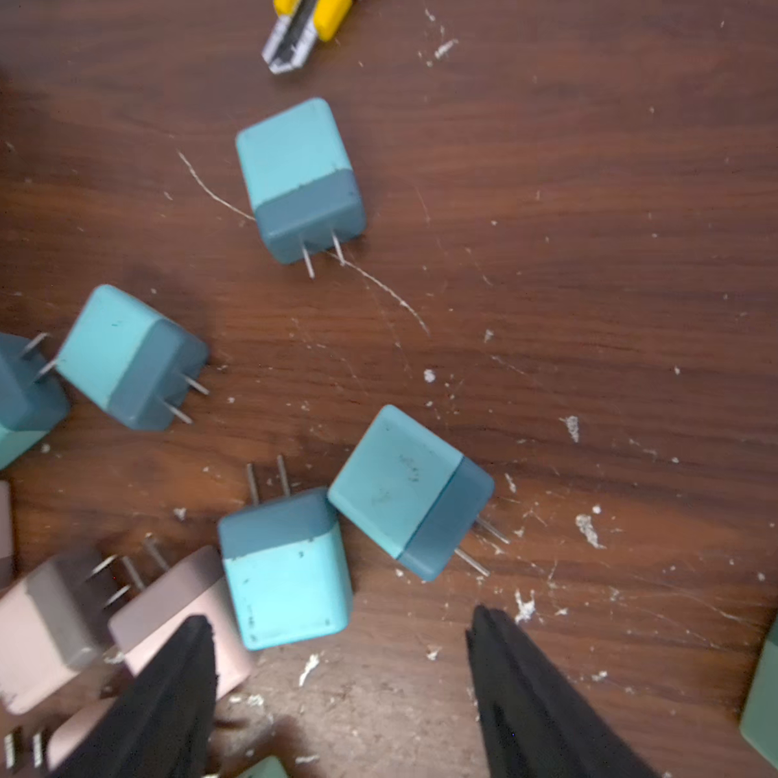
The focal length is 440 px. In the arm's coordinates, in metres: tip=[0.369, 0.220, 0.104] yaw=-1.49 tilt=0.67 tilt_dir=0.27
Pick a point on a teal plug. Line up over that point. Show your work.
Teal plug: pixel (286, 579)
Where the gripper would land: (363, 564)
Gap right in the picture ~ -0.026 m
Gap up in the picture ~ -0.001 m
Picture right, in the arm's axes = (cos(yaw), sin(yaw)) = (cos(-1.49), sin(-1.49)) = (0.081, -0.997)
Picture up, in the arm's axes = (-sin(yaw), cos(yaw)) = (0.997, 0.081)
Move = gap right * picture right + gap up * picture up = -0.026 * (0.081, -0.997) + (-0.001) * (0.997, 0.081) = (-0.003, 0.026) m
Goal = tip + move = (0.369, 0.220) + (-0.003, 0.026) = (0.366, 0.246) m
Distance to move = sqrt((-0.003)**2 + 0.026**2) = 0.026 m
Lined up to begin with (within 0.02 m)? 0.026 >= 0.02, so no
